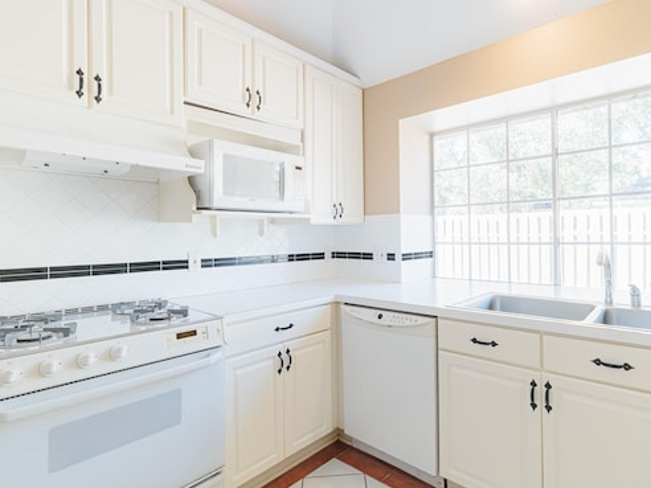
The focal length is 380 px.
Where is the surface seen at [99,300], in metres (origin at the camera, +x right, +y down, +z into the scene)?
(-1.05, 0.27, 1.89)

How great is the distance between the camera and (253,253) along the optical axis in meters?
2.46

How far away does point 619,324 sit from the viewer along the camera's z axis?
1.58 metres

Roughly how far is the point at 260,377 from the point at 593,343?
1427 mm

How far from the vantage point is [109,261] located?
1.92 metres

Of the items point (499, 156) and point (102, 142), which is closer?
point (102, 142)

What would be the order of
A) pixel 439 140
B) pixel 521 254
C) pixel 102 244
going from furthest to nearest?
pixel 439 140 → pixel 521 254 → pixel 102 244

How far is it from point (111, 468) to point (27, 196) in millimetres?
1158

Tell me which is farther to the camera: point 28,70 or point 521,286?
point 521,286

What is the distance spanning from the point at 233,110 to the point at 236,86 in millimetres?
127

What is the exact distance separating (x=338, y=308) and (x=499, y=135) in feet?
5.14

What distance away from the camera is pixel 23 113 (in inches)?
57.4

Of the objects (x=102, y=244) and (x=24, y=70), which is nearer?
(x=24, y=70)

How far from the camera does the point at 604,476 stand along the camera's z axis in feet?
4.16

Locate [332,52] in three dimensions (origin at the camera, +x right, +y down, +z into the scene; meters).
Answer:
(0.06, -1.38, 2.70)

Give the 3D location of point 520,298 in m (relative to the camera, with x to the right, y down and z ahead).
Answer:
(1.03, 0.28, 1.89)

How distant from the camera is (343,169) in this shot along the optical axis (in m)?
2.63

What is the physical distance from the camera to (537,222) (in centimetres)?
225

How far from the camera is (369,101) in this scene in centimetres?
274

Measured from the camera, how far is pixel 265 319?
73.4 inches

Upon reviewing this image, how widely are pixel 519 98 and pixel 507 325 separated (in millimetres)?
1351

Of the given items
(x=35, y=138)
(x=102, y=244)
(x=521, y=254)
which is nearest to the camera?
(x=35, y=138)

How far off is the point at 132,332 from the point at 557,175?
233 centimetres
